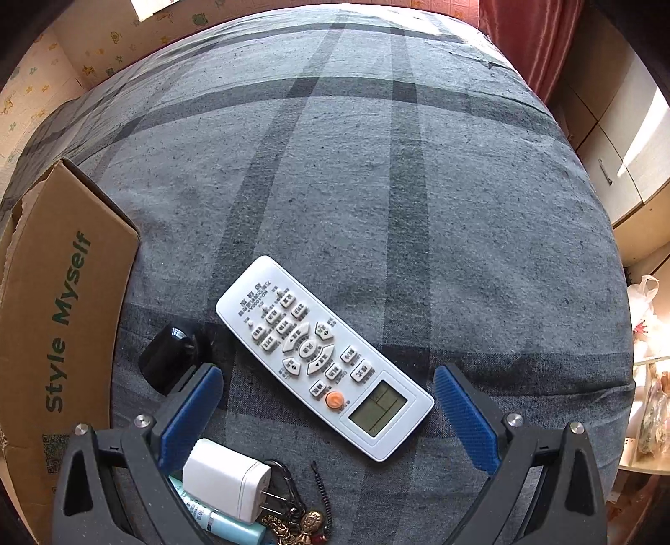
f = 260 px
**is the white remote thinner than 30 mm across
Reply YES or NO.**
NO

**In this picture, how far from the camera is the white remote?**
133 mm

